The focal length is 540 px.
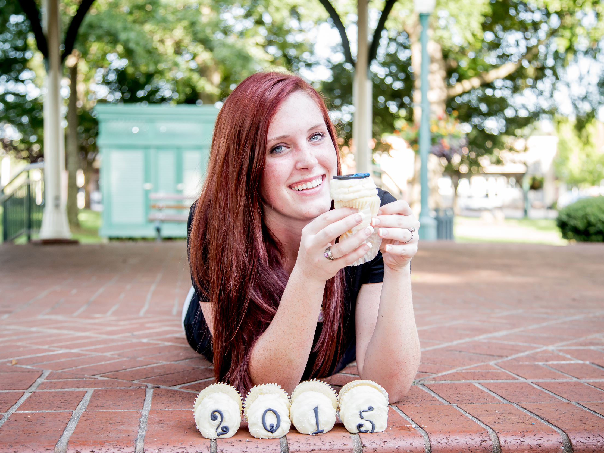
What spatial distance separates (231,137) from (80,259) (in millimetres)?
5239

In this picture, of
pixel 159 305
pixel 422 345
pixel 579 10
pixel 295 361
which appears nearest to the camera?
pixel 295 361

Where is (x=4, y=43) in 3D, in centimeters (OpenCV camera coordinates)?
(-653, -402, 1178)

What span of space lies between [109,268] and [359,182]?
479cm

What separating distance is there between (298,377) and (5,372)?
1314mm

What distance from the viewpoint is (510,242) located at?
31.8 feet

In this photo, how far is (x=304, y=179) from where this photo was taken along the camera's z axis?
1.66 meters

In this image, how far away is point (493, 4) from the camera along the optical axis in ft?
48.3

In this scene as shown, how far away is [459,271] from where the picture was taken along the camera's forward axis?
227 inches

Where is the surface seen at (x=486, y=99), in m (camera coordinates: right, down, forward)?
(5.89, -4.07, 17.56)

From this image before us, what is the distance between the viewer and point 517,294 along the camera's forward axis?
445cm

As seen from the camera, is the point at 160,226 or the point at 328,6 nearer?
the point at 328,6

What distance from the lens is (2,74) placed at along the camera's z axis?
12.9m

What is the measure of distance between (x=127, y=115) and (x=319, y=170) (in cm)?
1069

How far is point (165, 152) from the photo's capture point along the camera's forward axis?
11.6 metres

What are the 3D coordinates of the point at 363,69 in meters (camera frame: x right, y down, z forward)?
(0.96, -2.42, 8.43)

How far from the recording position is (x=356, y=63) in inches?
337

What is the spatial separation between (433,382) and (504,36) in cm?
1604

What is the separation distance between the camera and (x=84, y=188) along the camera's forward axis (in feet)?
90.4

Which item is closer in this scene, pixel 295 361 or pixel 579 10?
pixel 295 361

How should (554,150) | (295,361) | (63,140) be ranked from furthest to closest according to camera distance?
(554,150)
(63,140)
(295,361)

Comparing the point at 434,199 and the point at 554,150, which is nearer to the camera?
the point at 434,199

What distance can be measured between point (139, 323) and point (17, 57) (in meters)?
11.7
